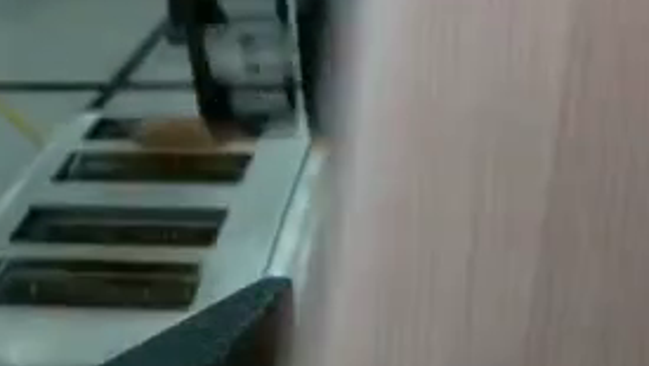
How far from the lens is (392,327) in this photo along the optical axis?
6.3 centimetres

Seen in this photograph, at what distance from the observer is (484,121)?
0.058 m

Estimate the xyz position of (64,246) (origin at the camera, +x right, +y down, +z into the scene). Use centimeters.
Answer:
(-16.5, 4.2, 52.9)

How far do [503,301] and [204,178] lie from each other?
0.511 metres

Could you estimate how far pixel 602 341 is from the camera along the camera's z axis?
58 millimetres

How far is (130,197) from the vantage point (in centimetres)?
55.7

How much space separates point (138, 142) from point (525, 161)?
0.574 m

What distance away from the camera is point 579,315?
58 millimetres

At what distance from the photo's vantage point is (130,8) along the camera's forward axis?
3.573m

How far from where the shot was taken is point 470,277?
0.197 feet

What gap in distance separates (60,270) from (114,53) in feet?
9.382

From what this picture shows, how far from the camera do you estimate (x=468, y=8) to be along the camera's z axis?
0.057 m

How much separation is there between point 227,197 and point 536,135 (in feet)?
1.602

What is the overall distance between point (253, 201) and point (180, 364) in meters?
0.445

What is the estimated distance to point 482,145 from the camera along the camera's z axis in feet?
0.191

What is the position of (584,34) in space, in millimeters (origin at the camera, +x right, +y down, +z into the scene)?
(19, -11, 55)

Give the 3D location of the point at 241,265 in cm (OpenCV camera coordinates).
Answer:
(-4.9, 5.1, 48.4)
